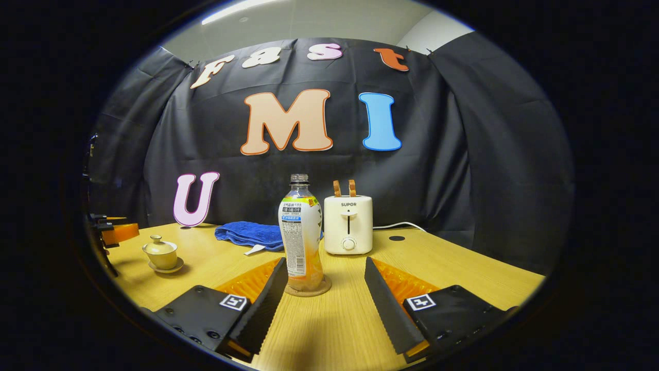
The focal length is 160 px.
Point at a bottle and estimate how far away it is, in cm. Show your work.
Location: (301, 232)
Endpoints: (282, 237), (321, 233)
Apparent size = √((321 - 282)² + (237 - 233)²) = 39 px
Physical size ≈ 5.5 cm
Depth = focal length × physical size / apparent size = 160 × 5.5 / 39 = 22.6 cm
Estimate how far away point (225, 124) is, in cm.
61.7
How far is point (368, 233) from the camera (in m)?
0.384
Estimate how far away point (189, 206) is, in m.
0.630
